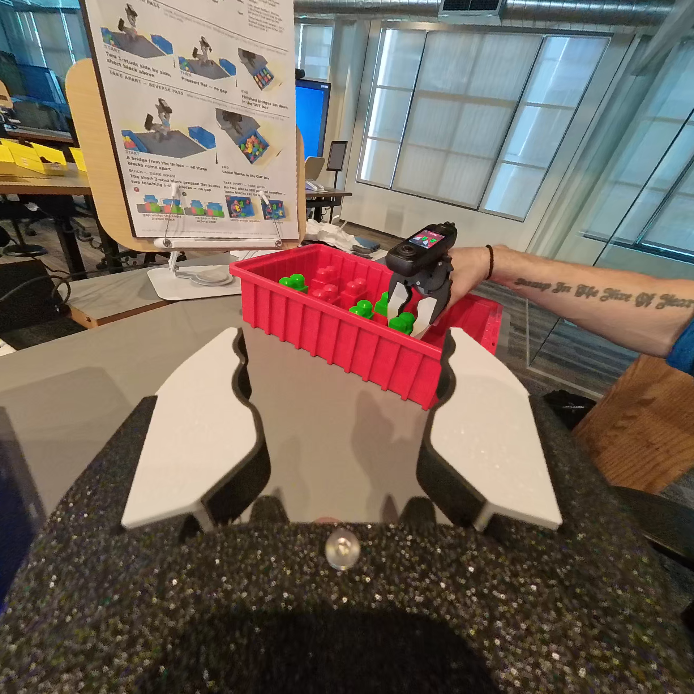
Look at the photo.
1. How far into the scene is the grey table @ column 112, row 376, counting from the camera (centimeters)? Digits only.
36.4
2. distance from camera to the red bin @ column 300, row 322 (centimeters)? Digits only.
45.4
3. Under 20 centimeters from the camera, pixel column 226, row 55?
No.
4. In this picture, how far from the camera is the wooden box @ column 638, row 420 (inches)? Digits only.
28.7
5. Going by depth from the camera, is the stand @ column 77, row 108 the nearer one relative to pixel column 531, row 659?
No.
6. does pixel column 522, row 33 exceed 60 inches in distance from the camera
Yes.
